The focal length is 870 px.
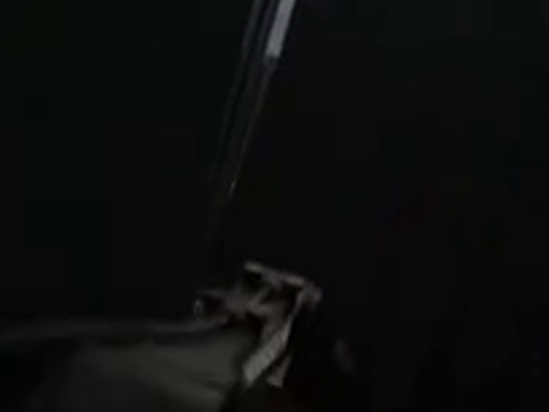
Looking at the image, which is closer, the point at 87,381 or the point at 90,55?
the point at 87,381

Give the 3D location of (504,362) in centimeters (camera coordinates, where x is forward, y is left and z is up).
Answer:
(137.1, -36.3, -24.8)

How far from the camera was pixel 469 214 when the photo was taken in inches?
53.79

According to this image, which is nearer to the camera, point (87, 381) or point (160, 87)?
point (87, 381)

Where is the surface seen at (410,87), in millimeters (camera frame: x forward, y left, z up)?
(1367, -206, 177)

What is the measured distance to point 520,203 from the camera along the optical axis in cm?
136.4

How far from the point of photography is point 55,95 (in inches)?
54.30

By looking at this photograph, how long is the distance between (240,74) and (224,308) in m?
0.937

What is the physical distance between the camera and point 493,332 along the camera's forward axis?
137.0cm

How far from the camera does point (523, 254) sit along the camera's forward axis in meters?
1.366

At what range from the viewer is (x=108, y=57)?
137.5 cm

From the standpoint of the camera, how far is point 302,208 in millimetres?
1373

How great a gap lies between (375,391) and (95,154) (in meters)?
0.580

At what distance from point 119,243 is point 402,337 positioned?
1.544ft

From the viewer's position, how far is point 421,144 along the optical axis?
1367mm

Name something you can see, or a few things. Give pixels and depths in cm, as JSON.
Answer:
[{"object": "black curtain", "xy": [52, 138], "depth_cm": 138.0}]

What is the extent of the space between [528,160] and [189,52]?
545 mm
